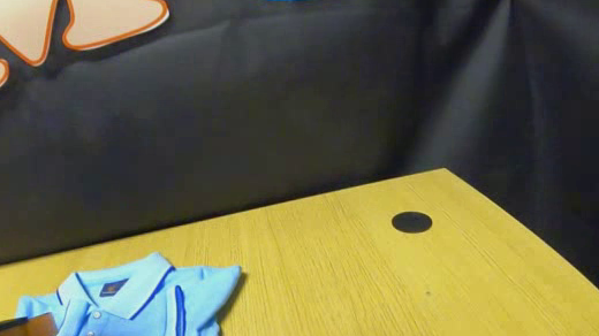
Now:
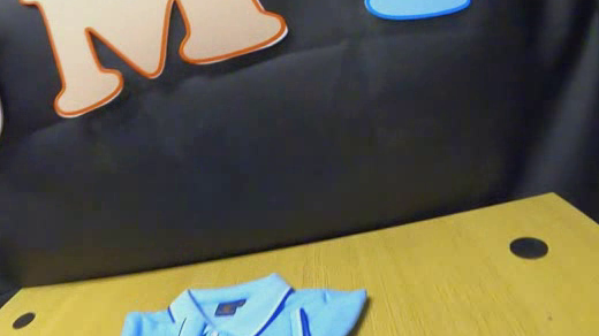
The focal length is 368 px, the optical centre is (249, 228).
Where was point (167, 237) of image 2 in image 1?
[56, 221]
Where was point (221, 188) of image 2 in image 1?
[102, 170]
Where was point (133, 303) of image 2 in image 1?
[26, 287]
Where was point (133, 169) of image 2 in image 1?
[19, 156]
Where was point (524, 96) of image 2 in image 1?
[417, 74]
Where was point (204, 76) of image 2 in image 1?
[86, 62]
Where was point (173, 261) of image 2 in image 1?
[65, 245]
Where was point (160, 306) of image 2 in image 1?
[50, 289]
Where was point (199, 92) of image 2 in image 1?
[82, 78]
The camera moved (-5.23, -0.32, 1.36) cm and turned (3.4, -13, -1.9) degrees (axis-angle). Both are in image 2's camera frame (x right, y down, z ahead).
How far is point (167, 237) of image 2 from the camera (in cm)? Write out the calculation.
Match in image 1: (56, 221)
Lens distortion: too large to triangulate
Depth ≈ 58.7 cm
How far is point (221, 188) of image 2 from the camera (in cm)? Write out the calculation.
Match in image 1: (102, 170)
Lens distortion: too large to triangulate
Depth ≈ 53.6 cm
